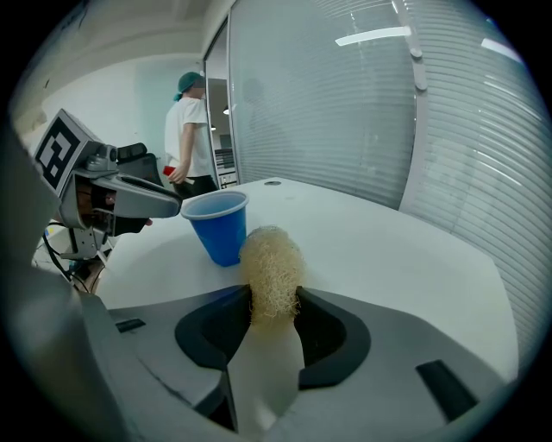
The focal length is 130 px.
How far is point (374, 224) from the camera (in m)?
0.212
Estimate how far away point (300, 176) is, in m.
0.547
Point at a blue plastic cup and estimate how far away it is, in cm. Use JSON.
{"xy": [216, 215], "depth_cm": 10.6}
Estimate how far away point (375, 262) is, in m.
0.141
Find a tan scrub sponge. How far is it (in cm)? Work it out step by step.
Position in the image: (272, 264)
Endpoints: (245, 279), (304, 267)
Span in the image = sqrt((304 - 245)**2 + (279 - 267)**2) = 60 px
Physical span ~ 4.8 cm
Depth = focal length * physical span / span in the image = 130 * 4.8 / 60 = 10.4 cm
